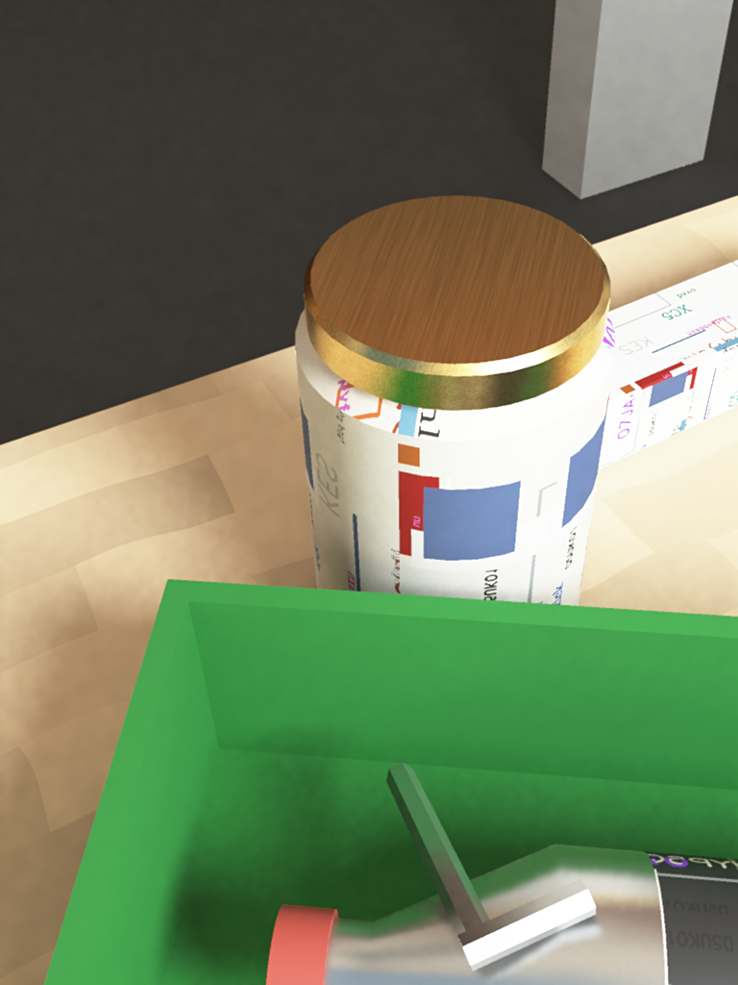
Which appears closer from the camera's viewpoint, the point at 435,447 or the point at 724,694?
the point at 435,447

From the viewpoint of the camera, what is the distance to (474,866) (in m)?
0.34

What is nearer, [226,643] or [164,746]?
[164,746]

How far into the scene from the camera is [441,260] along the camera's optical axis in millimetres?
315

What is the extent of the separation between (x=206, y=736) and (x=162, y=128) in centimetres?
216.3

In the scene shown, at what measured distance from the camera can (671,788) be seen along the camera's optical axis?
355mm

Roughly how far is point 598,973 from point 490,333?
149 millimetres

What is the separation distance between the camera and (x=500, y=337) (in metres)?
0.29

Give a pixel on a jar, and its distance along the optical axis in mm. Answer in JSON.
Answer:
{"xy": [455, 400], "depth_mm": 289}

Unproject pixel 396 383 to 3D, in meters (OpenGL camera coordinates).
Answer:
(0.007, 0.027, -0.289)

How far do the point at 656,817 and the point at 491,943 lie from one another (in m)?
0.12

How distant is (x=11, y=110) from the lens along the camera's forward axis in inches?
94.64

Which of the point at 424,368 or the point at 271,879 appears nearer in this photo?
the point at 424,368

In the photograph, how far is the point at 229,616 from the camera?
0.32 metres

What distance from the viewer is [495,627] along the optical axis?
31.3 cm

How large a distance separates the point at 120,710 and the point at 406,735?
0.10 metres

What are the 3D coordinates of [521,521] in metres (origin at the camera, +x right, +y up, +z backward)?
(0.041, -0.008, -0.319)

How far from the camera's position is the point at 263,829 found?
34.9 cm
